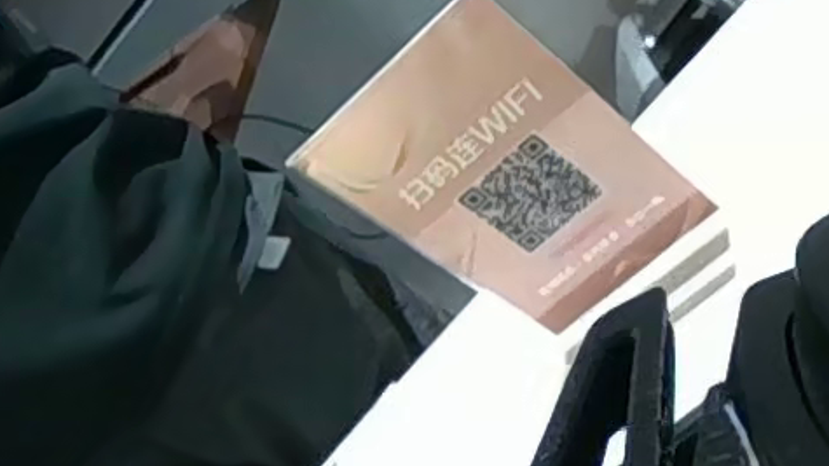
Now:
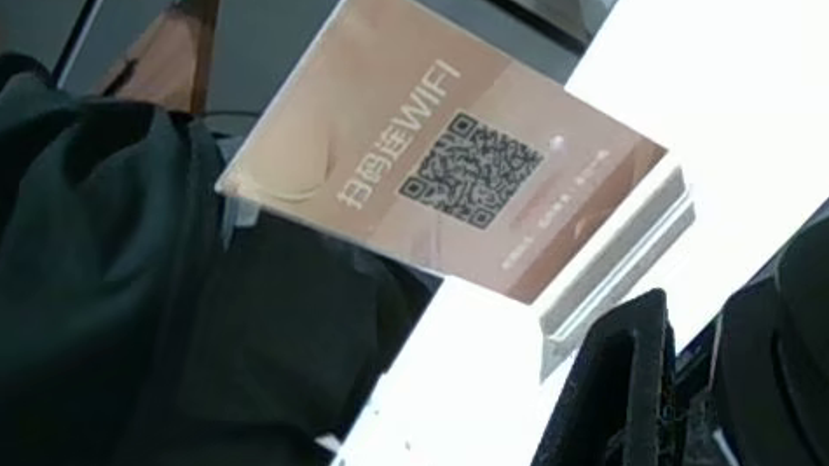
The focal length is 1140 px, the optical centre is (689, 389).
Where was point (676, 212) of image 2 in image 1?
[717, 268]
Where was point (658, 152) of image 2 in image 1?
[709, 208]
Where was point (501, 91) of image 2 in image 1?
[574, 119]
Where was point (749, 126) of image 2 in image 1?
[802, 196]
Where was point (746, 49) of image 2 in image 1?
[809, 125]
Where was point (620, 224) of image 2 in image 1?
[661, 271]
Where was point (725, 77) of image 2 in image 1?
[784, 148]
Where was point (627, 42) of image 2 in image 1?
[692, 103]
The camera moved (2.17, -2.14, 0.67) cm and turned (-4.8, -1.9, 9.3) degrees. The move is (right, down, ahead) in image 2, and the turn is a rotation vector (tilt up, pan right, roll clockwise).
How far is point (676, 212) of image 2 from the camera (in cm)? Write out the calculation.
In image 1: (717, 268)
Lens distortion: small
Without the rotation = (717, 268) rotated by (4.8, 1.9, -9.3) degrees = (727, 164)
Parallax in x = 727 - 676 = 51 px
Pixels from centre = 727 - 689 = 38 px
Depth = (focal length * move right - pixels from centre * move ahead) / parallax = (1140 * 2.17 - 38 * 0.67) / 51 = (2473.8 - 25.46) / 51 = 2448.34 / 51 = 48.0 cm
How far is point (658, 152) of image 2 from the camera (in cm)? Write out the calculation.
In image 1: (709, 208)
Lens distortion: small
Without the rotation = (709, 208) rotated by (4.8, 1.9, -9.3) degrees = (709, 105)
Parallax in x = 709 - 658 = 51 px
Pixels from centre = 709 - 689 = 20 px
Depth = (focal length * move right - pixels from centre * move ahead) / parallax = (1140 * 2.17 - 20 * 0.67) / 51 = (2473.8 - 13.4) / 51 = 2460.4 / 51 = 48.2 cm
